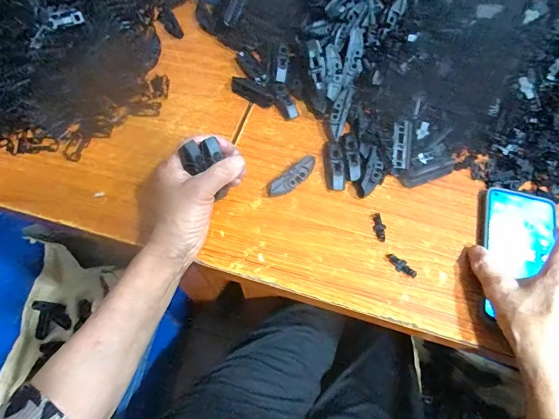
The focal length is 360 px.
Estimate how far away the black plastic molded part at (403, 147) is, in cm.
44.4
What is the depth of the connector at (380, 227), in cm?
41.1
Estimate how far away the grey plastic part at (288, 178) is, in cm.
43.1
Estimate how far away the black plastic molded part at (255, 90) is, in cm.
50.6
